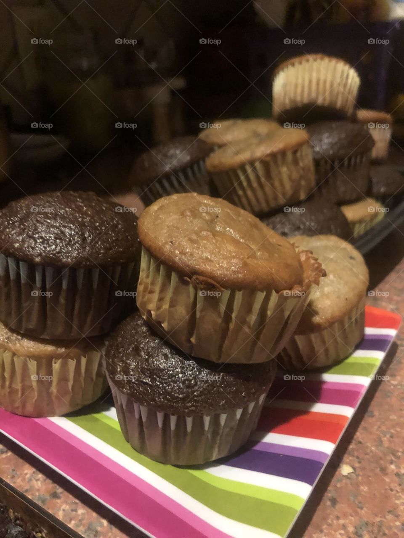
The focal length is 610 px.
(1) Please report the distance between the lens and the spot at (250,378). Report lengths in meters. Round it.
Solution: Approx. 0.25 m.
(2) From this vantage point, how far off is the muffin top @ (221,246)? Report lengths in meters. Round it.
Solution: Approx. 0.24 m.
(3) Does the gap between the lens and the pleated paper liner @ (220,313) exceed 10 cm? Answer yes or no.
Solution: Yes.
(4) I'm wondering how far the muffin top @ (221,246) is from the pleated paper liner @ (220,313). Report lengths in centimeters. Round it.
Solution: Approx. 3 cm.
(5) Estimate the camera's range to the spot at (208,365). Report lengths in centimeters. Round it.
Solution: Approx. 25 cm.
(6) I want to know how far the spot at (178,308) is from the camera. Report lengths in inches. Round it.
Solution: Approx. 9 in.
